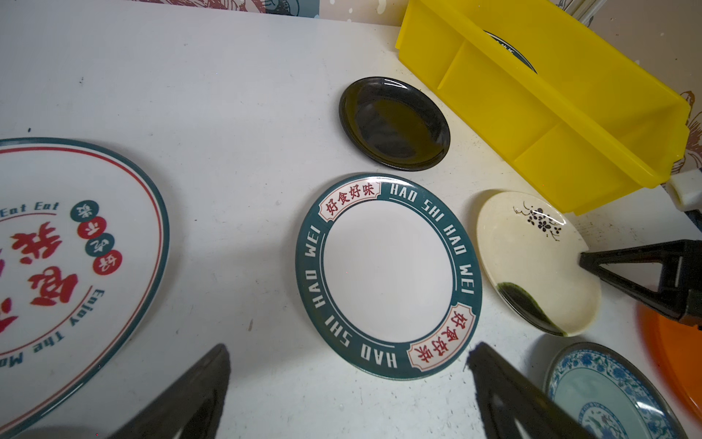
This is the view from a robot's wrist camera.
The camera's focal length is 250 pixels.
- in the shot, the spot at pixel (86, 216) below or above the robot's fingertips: Above
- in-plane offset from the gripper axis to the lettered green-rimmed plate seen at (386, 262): Right by 1.6 in, then down by 2.5 in
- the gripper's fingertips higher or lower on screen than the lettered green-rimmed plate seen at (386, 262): Lower
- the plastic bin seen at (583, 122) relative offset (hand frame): Right by 10.2 in, then up by 2.0 in, then forward by 8.6 in
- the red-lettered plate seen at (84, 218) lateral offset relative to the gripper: Left by 8.3 in
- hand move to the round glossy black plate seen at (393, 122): Right by 2.5 in, then up by 1.7 in, then forward by 11.2 in
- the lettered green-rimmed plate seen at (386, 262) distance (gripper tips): 6.2 in
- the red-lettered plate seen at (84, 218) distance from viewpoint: 7.7 in
